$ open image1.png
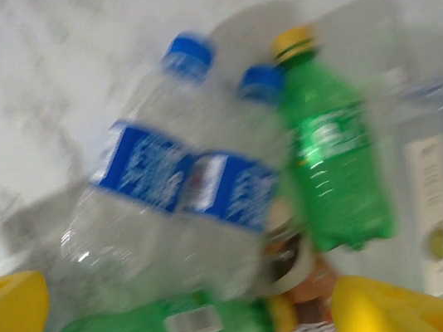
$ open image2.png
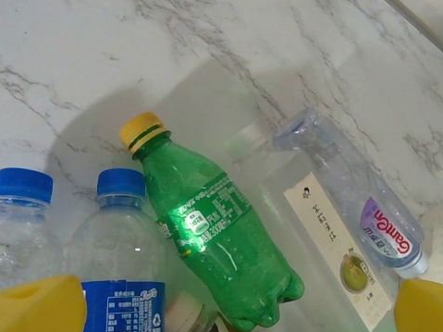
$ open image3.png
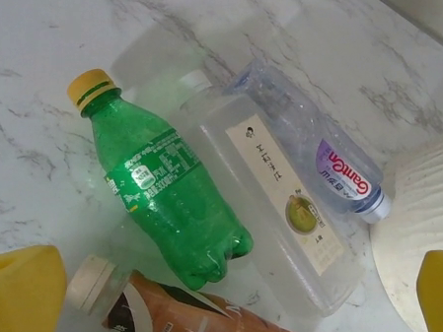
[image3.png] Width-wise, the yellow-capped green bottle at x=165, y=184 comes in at 5.4 cm.
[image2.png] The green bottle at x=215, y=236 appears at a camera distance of 22.2 cm.
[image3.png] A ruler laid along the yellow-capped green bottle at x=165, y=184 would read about 16.0 cm.
